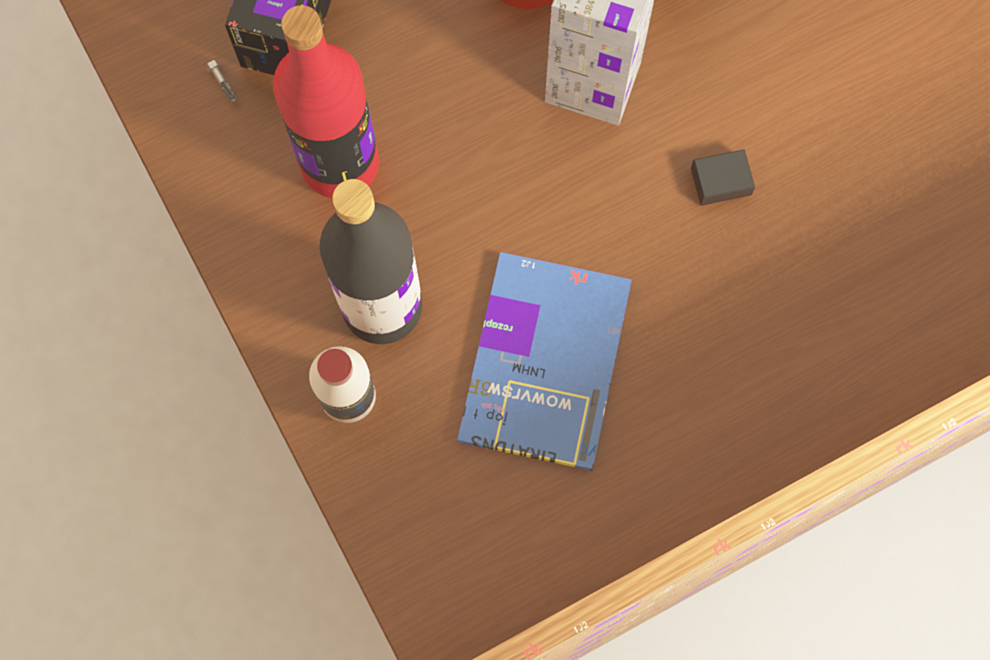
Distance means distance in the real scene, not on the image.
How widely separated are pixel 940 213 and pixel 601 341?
352mm

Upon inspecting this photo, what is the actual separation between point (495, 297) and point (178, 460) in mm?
769

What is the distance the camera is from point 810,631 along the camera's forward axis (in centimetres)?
200.0

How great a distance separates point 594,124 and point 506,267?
171mm

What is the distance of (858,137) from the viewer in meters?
1.501

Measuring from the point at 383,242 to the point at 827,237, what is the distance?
470mm

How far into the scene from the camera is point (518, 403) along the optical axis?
4.668 ft

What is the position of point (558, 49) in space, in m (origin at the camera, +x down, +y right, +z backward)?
(-0.252, 0.056, -1.387)

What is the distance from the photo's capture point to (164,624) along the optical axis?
2.005 meters

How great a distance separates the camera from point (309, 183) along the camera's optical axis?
1476 millimetres

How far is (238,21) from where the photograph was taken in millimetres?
1432

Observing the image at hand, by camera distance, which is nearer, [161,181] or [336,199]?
[336,199]

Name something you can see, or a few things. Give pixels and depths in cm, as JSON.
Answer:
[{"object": "bottle", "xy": [343, 384], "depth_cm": 133.3}, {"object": "bolt", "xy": [221, 79], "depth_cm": 150.7}]

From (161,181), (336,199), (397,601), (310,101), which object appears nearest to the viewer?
(336,199)

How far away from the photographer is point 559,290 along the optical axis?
145.0 centimetres

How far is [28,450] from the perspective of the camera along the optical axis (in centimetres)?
206.3

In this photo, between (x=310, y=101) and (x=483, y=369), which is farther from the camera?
(x=483, y=369)

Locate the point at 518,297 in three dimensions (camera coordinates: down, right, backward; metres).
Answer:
(-0.031, 0.022, -1.449)
